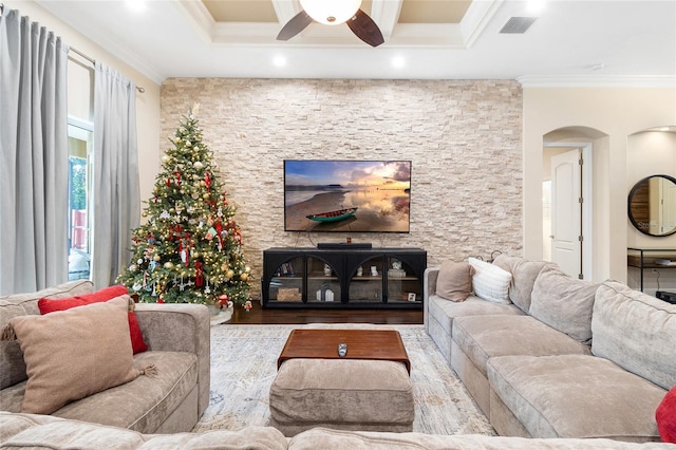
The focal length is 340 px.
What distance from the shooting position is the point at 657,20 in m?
3.21

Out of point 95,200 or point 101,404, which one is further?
point 95,200

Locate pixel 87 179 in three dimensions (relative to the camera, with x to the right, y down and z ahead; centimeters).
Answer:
(-264, -48, 353)

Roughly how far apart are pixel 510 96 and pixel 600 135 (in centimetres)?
142

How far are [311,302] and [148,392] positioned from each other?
3.00 m

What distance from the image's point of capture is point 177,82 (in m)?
4.61

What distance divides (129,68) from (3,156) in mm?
2075

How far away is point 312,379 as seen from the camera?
5.34ft

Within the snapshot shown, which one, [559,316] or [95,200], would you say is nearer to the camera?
[559,316]

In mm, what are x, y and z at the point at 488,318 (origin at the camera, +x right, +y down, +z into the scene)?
(1066, 662, 2373)

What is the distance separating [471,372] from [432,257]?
2632mm

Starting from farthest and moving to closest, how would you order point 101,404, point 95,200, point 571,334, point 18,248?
1. point 95,200
2. point 18,248
3. point 571,334
4. point 101,404

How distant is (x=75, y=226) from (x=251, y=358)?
233 cm

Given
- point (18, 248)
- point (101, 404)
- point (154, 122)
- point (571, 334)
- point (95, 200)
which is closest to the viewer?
point (101, 404)

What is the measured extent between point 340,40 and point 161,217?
8.97 ft

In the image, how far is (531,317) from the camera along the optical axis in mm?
2430

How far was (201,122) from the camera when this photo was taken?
4.61 meters

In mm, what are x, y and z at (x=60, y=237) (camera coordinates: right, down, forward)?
(-2413, 106, 2916)

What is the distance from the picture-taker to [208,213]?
372 cm

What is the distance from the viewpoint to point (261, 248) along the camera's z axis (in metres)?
4.65

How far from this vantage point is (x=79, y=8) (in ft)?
9.89

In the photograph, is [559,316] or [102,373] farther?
[559,316]

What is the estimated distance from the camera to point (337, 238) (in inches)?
184
